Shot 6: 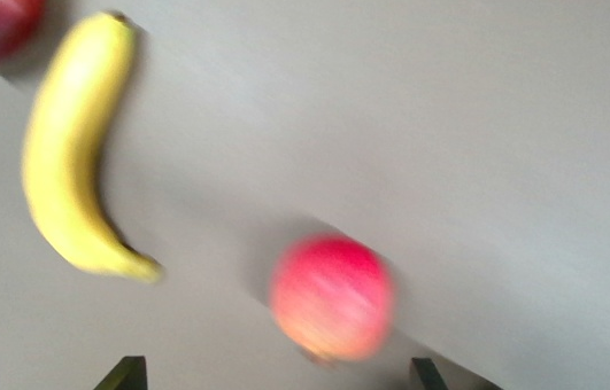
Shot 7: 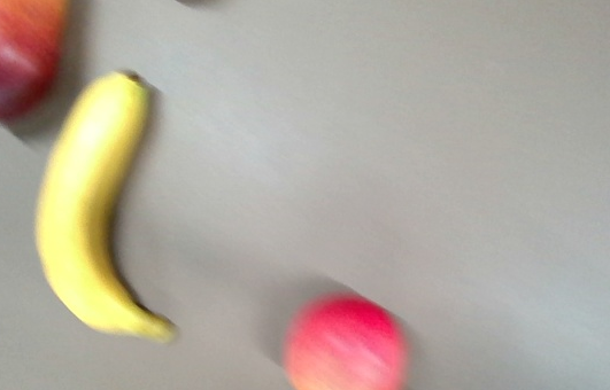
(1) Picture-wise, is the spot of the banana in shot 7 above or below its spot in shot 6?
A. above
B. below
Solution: B.
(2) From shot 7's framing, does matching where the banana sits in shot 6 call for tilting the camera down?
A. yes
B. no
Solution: A.
